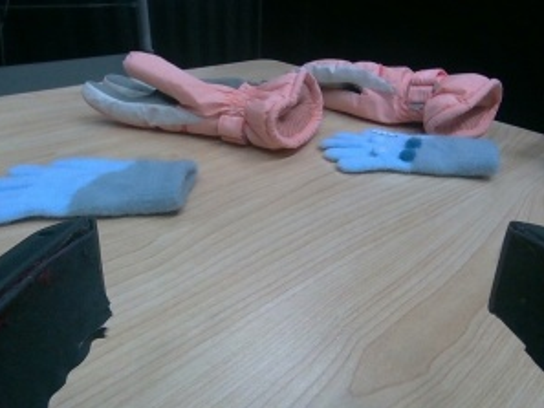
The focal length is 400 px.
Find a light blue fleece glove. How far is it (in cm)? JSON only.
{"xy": [374, 150], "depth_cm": 31.3}
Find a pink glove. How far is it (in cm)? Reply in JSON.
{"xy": [396, 96], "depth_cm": 37.3}
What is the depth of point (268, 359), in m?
0.156
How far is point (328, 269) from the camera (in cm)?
20.4
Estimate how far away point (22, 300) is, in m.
0.064
